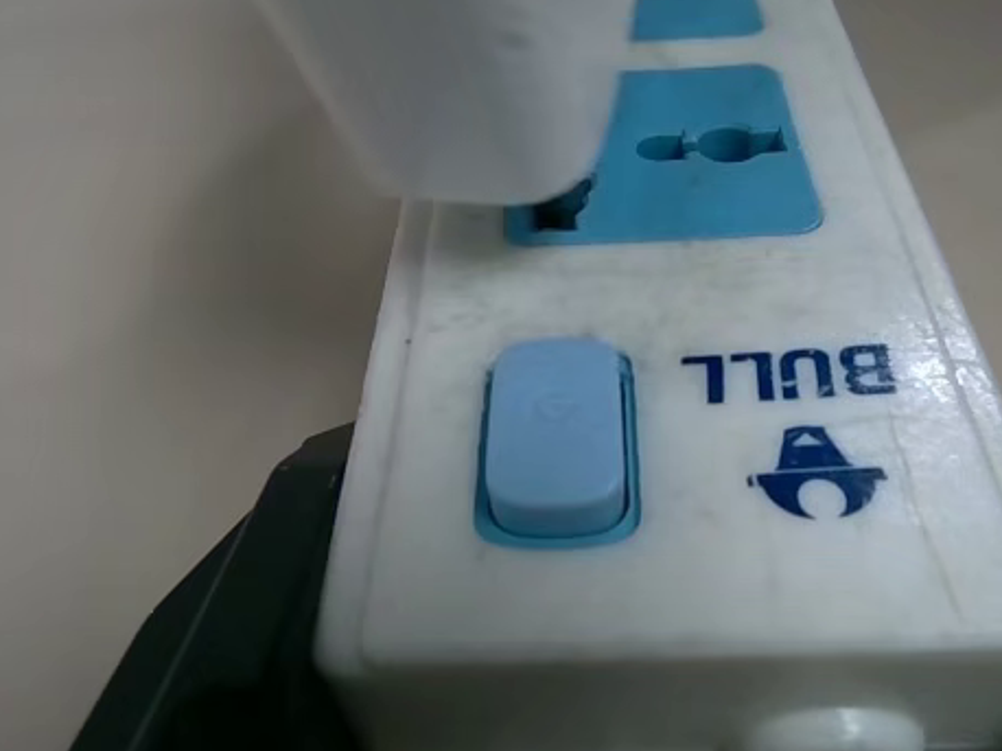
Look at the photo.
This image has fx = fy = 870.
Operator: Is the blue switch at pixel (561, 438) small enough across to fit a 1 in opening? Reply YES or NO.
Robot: YES
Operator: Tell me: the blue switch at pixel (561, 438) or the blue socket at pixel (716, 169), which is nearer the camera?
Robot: the blue switch
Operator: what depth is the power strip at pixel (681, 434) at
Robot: 2.7 in
